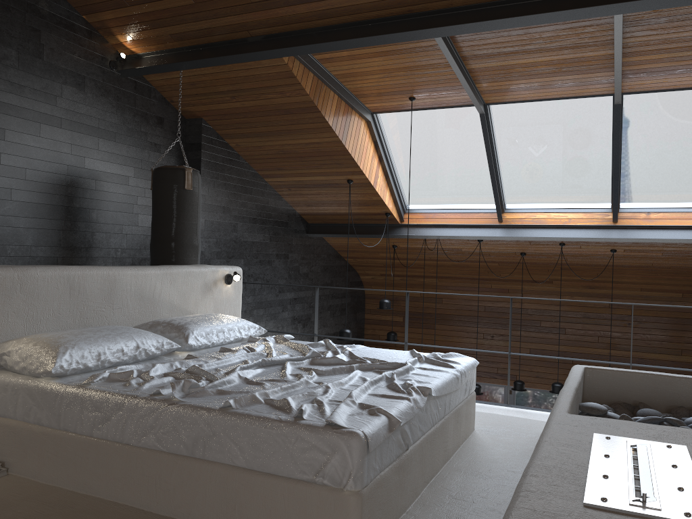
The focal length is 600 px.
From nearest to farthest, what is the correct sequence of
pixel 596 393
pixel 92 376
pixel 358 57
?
pixel 92 376, pixel 596 393, pixel 358 57

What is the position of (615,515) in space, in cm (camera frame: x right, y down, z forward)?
(68, 65, 151)

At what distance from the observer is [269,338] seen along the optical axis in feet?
12.8

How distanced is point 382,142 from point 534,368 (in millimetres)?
4562

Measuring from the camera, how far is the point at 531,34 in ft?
15.8

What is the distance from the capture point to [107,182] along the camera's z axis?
5424 millimetres

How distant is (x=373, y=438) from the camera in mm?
2052

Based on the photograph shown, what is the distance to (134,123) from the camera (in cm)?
571

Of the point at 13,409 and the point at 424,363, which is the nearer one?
the point at 13,409

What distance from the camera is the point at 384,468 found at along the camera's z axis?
2.18 m

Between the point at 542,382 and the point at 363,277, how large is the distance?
11.0 ft

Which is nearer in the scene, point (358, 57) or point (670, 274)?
point (358, 57)

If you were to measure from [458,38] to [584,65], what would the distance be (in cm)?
121

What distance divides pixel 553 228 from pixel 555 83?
6.74 ft

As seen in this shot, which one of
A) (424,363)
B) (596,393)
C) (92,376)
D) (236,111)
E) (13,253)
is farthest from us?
(236,111)

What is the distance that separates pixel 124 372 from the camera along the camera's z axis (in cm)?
268

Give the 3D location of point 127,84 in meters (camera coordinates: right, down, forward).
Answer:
(-2.05, -1.63, 5.62)

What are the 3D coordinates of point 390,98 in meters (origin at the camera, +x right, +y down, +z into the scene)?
(0.48, -1.72, 6.43)

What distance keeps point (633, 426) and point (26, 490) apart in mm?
2463

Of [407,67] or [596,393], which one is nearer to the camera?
[596,393]

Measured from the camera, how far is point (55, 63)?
16.0 feet

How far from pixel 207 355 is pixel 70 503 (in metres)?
1.13

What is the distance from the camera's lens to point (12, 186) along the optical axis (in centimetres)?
455
